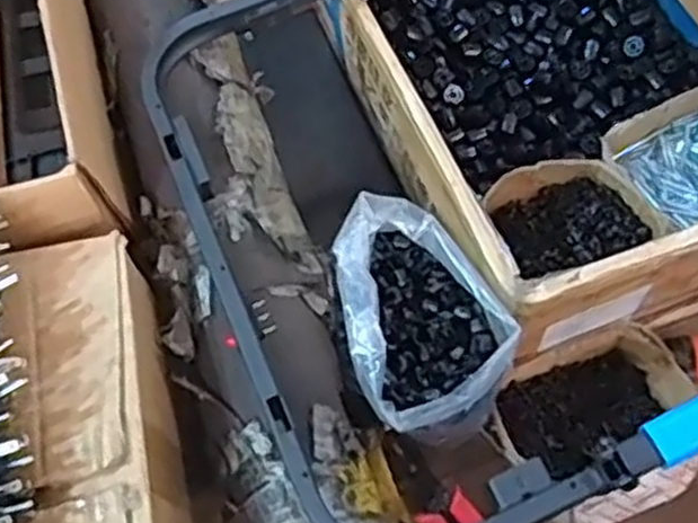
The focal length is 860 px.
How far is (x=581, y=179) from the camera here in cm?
85.2

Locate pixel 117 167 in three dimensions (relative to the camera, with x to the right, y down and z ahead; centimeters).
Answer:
(-20.5, -8.5, 75.5)

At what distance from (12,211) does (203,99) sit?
7.79 inches

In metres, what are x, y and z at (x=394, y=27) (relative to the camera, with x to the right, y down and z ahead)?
(0.049, -0.255, 0.911)

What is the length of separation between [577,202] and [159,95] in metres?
0.414

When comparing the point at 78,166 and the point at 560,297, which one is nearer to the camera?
the point at 78,166

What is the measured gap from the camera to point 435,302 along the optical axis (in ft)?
2.382

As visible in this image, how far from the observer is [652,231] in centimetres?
80.3

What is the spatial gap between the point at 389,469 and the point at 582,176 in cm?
33.4

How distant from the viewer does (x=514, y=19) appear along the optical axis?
3.072ft

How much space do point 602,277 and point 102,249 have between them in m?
0.387

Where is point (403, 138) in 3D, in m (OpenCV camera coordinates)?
(0.049, -0.115, 0.785)

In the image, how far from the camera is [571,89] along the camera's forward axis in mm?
898

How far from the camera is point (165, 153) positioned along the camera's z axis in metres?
0.690

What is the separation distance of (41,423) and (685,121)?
2.210ft

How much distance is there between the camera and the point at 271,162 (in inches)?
29.23

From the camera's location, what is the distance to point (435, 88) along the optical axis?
89.9 centimetres

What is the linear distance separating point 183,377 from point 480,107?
42.5 cm

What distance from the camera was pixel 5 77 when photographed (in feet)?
3.099
